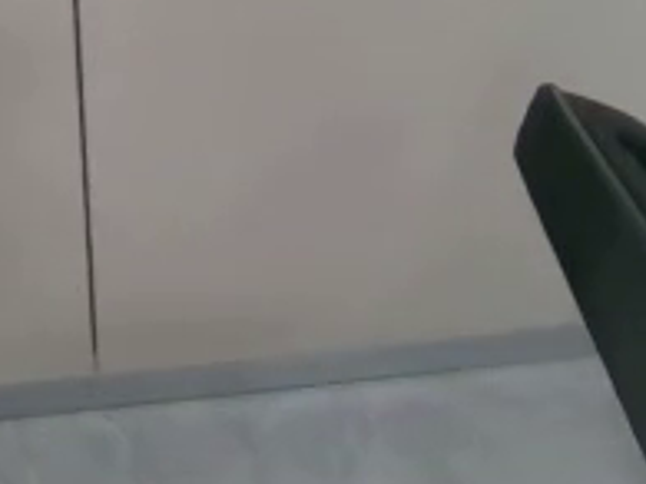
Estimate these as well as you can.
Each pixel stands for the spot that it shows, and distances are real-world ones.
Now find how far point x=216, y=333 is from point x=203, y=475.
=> 137 mm
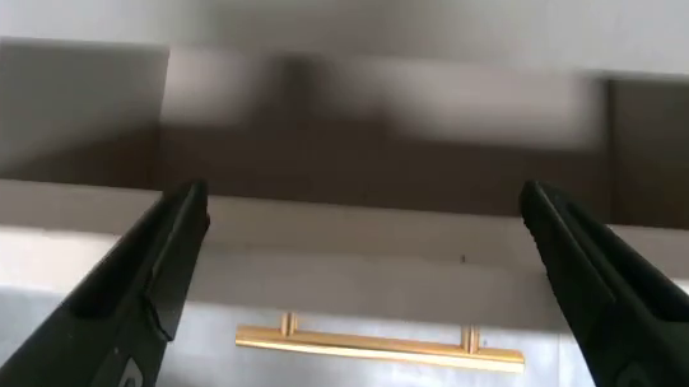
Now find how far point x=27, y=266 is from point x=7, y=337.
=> 689 mm
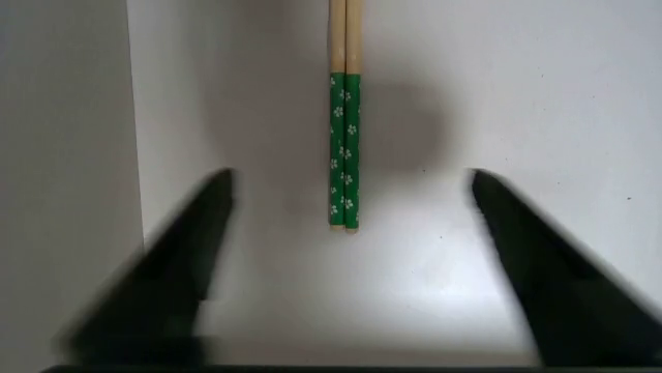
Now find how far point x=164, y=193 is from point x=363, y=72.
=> 115 mm
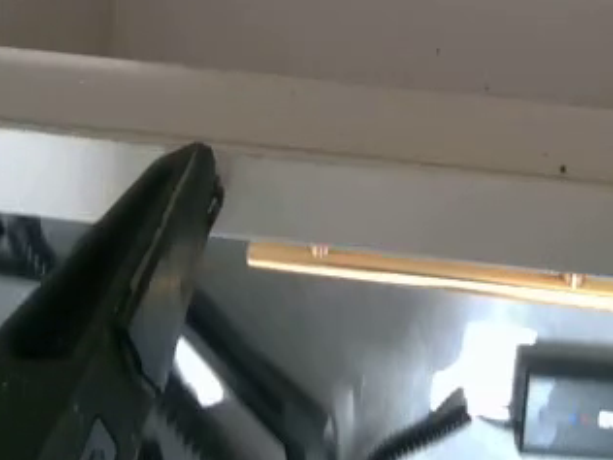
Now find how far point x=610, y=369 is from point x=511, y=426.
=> 123 mm
